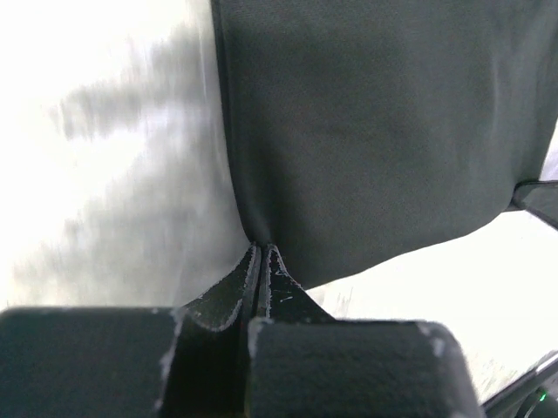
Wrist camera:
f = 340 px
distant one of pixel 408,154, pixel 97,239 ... Pixel 408,154.
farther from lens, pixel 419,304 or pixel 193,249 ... Pixel 419,304.
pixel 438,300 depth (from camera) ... 24.8 cm.
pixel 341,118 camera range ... 14.7 cm.
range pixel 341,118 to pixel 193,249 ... 8.3 cm.
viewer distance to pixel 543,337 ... 39.7 cm.
